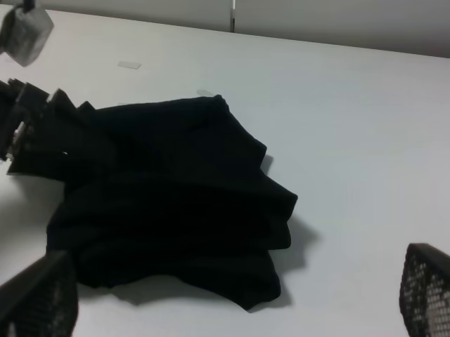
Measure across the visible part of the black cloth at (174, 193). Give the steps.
True size ≈ 17.9 cm
Edges: (88, 181), (291, 211)
Apparent size = √((291 - 88)² + (211 - 181)²) = 205 px
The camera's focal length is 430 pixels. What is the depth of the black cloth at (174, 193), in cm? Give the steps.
Depth = focal length · true size / apparent size = 430 · 17.9 / 205 = 37.5 cm
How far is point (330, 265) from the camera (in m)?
0.399
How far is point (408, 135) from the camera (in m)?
0.541
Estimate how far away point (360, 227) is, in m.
0.433
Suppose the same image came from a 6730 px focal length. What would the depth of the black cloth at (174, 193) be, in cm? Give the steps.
Depth = focal length · true size / apparent size = 6730 · 17.9 / 205 = 587.6 cm
